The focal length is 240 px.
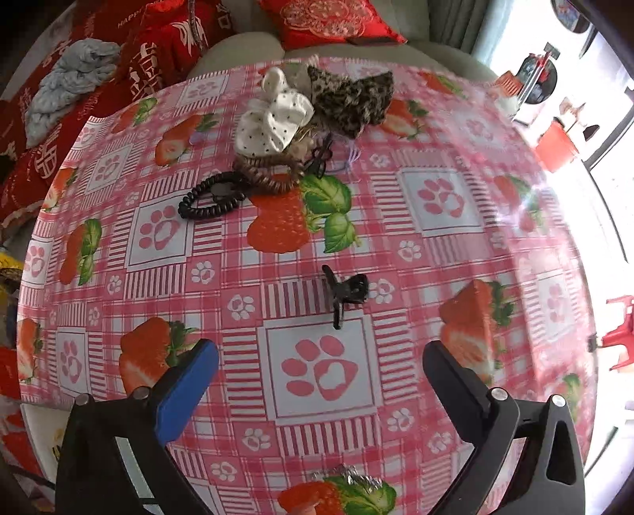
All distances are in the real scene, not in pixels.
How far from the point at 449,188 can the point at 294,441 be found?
9.80 inches

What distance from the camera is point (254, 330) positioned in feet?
0.52

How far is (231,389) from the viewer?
14.4 centimetres

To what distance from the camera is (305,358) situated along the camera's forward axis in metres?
0.15

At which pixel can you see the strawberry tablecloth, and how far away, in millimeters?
(436, 245), 182 millimeters

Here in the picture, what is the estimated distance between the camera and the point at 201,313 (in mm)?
160

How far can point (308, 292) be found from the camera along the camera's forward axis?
0.551 feet

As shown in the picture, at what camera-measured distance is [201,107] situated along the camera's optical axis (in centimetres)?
24.3

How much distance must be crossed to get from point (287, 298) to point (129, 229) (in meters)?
0.17

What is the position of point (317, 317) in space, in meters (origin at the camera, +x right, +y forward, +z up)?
(-0.001, 0.162, -0.032)

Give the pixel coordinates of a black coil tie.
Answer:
(211, 202)

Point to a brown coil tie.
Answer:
(270, 174)

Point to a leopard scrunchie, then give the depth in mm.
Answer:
[349, 99], 191 mm

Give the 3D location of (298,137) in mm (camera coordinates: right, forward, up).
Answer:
(-19, 202, 124)

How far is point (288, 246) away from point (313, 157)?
8.9 centimetres

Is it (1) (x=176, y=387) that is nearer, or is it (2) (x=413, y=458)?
(1) (x=176, y=387)

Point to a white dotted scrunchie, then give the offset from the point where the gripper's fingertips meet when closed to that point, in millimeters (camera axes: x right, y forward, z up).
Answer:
[273,119], offset (-40, 49, 165)

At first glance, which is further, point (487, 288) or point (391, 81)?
point (391, 81)

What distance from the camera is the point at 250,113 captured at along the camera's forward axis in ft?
0.62

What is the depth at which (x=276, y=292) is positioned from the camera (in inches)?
6.59

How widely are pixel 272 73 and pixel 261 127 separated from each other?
63mm

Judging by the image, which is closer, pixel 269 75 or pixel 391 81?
pixel 269 75
